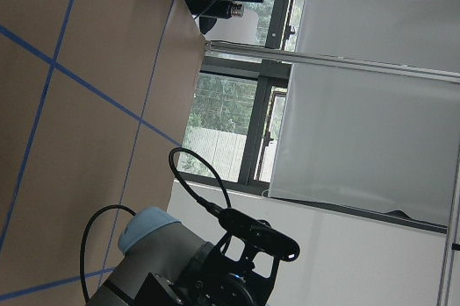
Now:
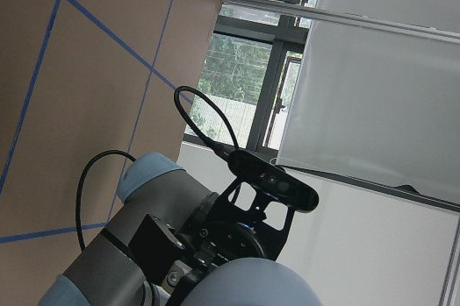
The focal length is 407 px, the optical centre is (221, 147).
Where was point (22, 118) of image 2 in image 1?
[19, 181]
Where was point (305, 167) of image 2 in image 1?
[298, 198]
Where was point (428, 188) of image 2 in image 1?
[419, 212]
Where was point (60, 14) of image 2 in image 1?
[52, 83]
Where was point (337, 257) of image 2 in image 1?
[334, 287]
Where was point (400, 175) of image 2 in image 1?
[391, 201]
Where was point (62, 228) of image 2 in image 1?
[61, 280]
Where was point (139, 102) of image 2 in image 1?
[129, 152]
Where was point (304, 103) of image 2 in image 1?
[291, 135]
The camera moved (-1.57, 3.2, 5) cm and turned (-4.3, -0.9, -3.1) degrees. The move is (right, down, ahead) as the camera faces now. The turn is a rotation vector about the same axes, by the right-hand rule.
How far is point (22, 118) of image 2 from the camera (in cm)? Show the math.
In image 1: (19, 181)
Lens distortion: small
Without the rotation = (19, 181) rotated by (4.3, 0.9, 3.1) degrees = (27, 140)
Parallax in y = 140 - 118 = 22 px
Pixels from centre = 140 - 147 = -7 px
Depth = (focal length × move down - pixels from centre × move ahead) / parallax = (407 × 3.2 - (-7) × 5) / 22 = (1302.4 - (-35)) / 22 = 1337.4 / 22 = 60.8 cm
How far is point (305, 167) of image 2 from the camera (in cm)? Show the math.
In image 1: (298, 198)
Lens distortion: small
Without the rotation = (298, 198) rotated by (4.3, 0.9, 3.1) degrees = (302, 172)
Parallax in y = 172 - 167 = 5 px, too small to triangulate
Depth by eye ≈ 263.3 cm
